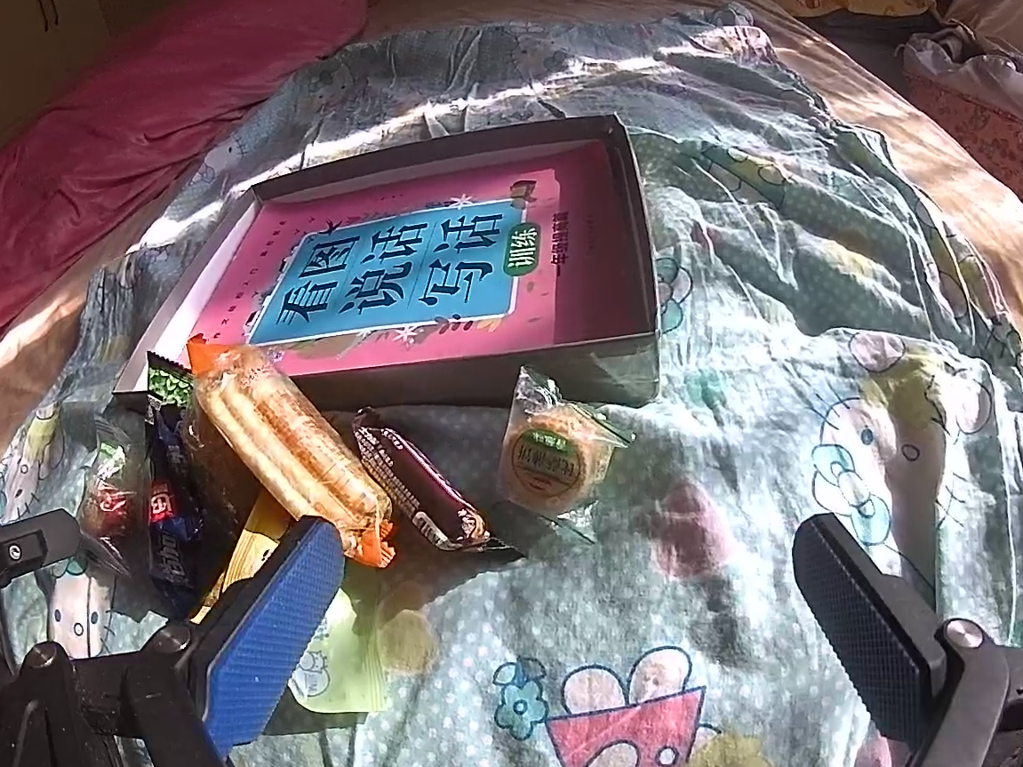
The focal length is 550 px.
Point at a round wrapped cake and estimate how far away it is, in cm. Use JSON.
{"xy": [551, 459], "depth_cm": 19.2}
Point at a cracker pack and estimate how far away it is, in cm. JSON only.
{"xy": [285, 442], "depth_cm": 16.8}
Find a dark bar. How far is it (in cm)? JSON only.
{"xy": [418, 485], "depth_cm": 18.7}
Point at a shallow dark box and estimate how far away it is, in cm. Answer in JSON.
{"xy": [630, 363], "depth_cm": 21.3}
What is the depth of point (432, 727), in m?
0.152
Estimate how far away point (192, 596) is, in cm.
18.0
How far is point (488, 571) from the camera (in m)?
0.194
